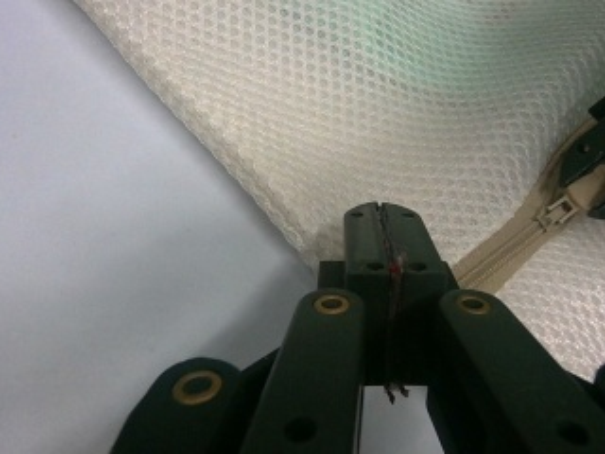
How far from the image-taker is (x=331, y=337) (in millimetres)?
62

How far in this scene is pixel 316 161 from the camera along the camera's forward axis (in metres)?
0.131

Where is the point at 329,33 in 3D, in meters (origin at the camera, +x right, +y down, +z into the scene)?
(0.010, -0.070, 0.147)

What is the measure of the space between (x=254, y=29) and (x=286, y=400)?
128mm

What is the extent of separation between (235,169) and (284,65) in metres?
0.045

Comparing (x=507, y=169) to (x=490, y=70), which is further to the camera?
(x=490, y=70)

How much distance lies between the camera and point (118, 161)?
12.3cm

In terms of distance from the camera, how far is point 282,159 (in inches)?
5.00

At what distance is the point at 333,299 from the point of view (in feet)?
0.235

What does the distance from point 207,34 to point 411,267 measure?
10.8 cm

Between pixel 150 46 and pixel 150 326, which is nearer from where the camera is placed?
pixel 150 326

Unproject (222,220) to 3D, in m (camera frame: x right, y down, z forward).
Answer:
(-0.022, -0.002, 0.119)

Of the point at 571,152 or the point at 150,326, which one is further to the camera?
the point at 571,152

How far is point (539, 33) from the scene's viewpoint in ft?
0.529

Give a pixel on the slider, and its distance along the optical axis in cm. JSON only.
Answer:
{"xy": [560, 209], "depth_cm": 13.2}

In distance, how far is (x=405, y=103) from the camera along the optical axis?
14.4 cm

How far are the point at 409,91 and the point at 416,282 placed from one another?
0.309ft

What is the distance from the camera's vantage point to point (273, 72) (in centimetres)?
14.0
